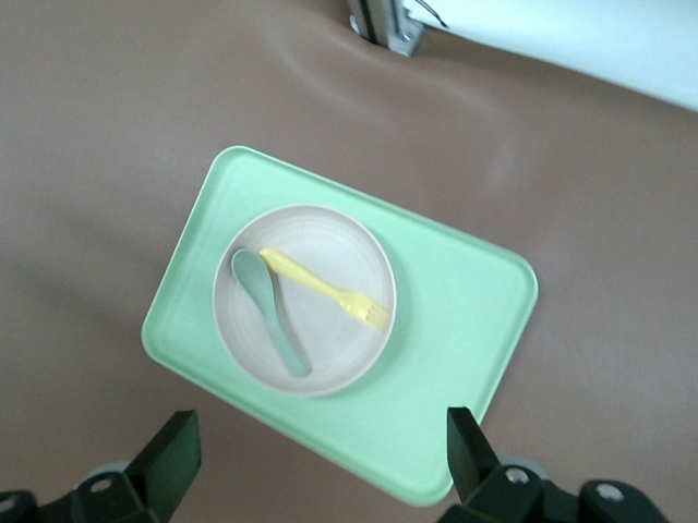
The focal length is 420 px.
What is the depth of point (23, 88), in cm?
55.8
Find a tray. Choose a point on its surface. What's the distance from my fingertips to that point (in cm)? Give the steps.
Where the fingertips would meet: at (323, 416), depth: about 16.4 cm
Tray: at (458, 327), depth: about 42.2 cm
Ahead = object depth - fingertip depth = 42.2 - 16.4 = 25.8 cm
Right of the fingertips: about 11.8 cm
Down from the fingertips: about 0.5 cm
Straight-line distance = sqrt(ahead^2 + right^2 + down^2) = sqrt(25.8^2 + 11.8^2 + 0.5^2) = 28.4 cm
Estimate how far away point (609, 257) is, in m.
0.401
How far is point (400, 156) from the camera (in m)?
0.448
